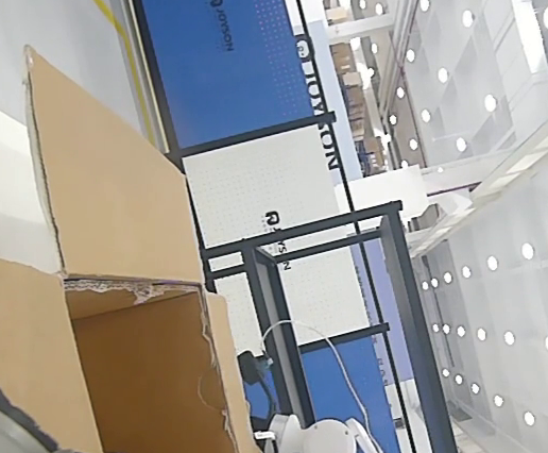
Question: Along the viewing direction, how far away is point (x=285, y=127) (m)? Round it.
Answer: 3.6

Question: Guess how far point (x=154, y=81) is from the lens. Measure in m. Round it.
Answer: 3.7

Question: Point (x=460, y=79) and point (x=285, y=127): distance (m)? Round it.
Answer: 4.3

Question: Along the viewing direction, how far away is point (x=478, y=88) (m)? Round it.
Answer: 6.9

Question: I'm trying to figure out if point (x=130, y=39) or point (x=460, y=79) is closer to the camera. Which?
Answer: point (x=130, y=39)

